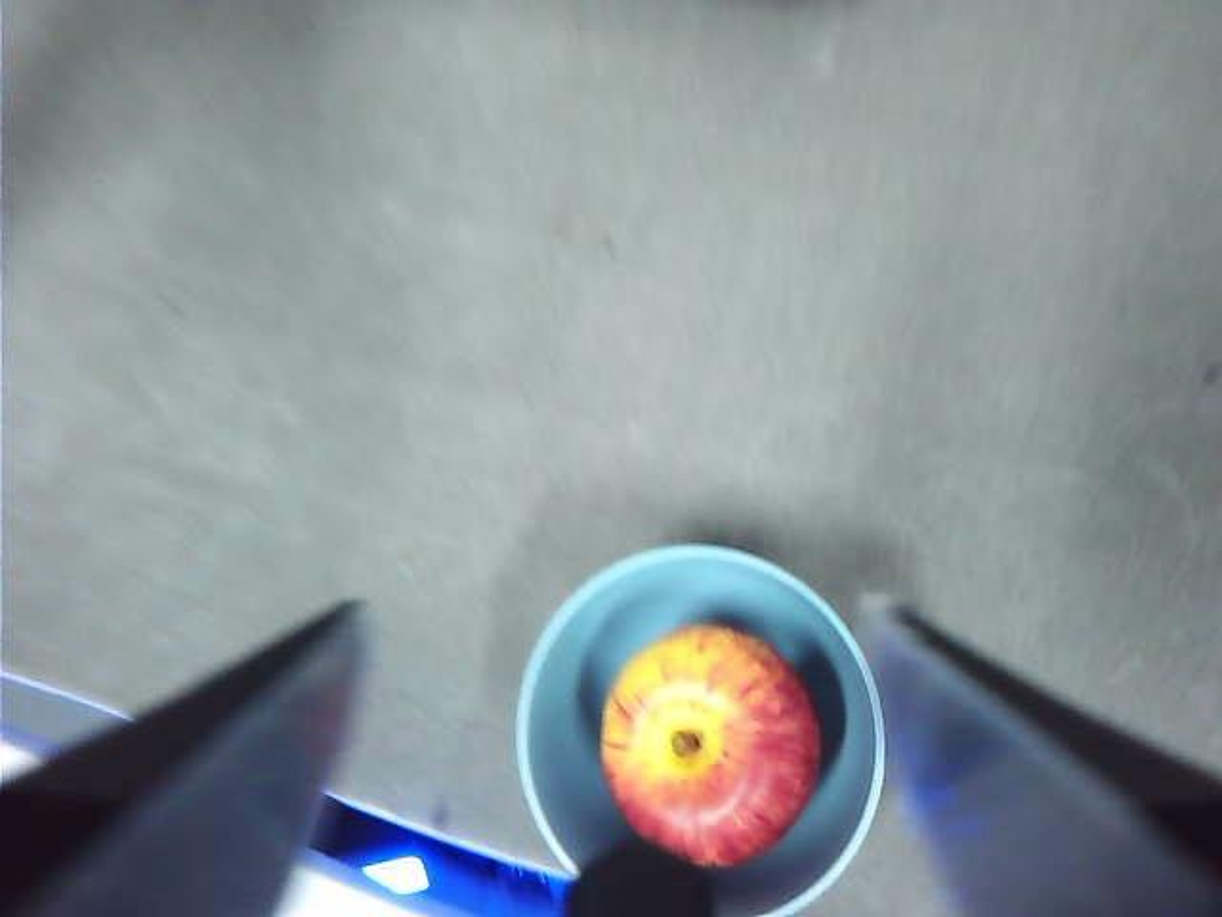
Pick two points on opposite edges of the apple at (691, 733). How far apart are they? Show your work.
True size ≈ 7.0 cm
Endpoints: (612, 694), (810, 793)
Size in the image = √((810 - 612)² + (793 - 694)²) = 221 px
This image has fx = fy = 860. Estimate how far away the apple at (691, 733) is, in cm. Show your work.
Distance from the camera = focal length · true size / size in the image = 860 · 7.0 / 221 = 27.2 cm
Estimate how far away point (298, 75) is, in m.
0.441
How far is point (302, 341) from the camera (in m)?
0.408
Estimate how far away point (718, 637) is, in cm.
28.8
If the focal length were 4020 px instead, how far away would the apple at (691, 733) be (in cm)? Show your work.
Distance from the camera = focal length · true size / size in the image = 4020 · 7.0 / 221 = 127.3 cm
